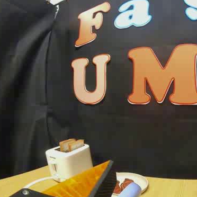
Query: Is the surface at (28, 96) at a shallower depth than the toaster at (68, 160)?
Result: no
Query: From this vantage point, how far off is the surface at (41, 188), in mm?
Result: 600 mm
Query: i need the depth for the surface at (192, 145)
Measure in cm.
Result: 65 cm
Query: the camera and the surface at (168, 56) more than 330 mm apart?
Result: yes
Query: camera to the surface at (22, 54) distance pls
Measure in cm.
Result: 105 cm
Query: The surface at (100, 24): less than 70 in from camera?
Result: yes
